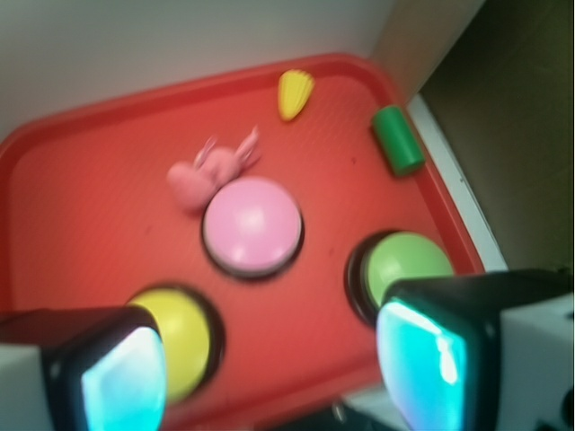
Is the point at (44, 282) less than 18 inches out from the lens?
Yes
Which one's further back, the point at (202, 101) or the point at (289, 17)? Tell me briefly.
Farther: the point at (202, 101)
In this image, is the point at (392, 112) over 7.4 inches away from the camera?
Yes
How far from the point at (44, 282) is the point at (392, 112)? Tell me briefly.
Around 13.6 inches, point to point.
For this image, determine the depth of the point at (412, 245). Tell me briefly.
Maybe 9.2 inches.
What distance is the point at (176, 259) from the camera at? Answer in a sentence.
It's roughly 10.0 inches from the lens.
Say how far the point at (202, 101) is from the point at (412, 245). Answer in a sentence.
I get 9.5 inches.
